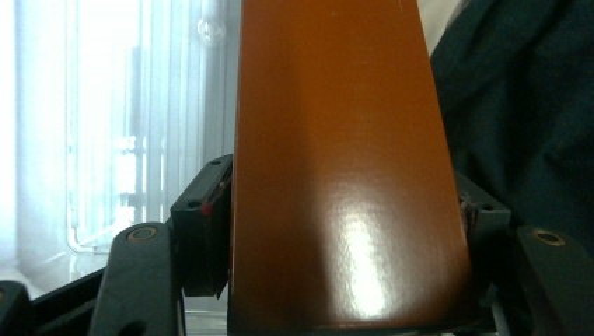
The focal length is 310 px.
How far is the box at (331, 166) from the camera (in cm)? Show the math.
Physical span: about 5.5 cm
Edge pixels: (234, 166), (451, 166)
Span in pixels = 451 - 234 = 217 px
Distance from the camera = focal length * physical span / span in pixels = 310 * 5.5 / 217 = 7.9 cm
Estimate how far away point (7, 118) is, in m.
0.168
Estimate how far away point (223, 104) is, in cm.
17.7
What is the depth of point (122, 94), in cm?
17.3
